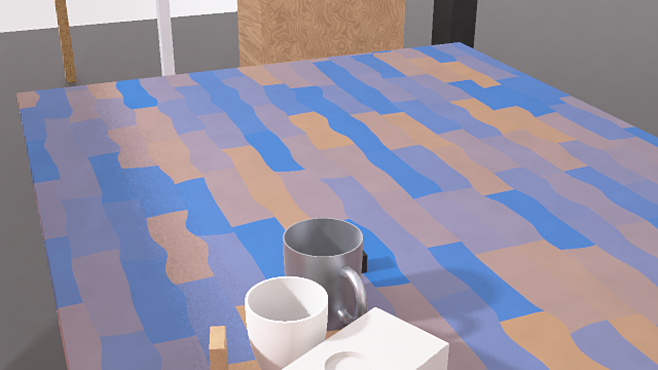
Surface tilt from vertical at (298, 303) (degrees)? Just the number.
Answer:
4
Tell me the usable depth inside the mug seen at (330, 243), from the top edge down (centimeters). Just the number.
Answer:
8.4
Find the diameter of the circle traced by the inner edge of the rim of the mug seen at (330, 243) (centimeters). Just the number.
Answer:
7.6
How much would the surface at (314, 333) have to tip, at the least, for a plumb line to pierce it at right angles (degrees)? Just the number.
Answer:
87
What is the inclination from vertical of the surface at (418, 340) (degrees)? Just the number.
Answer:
90
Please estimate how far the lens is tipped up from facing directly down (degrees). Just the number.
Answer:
64
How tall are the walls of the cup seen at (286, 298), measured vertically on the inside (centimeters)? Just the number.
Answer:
7.5
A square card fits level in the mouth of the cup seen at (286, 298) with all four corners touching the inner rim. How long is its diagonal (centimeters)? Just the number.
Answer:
6.9
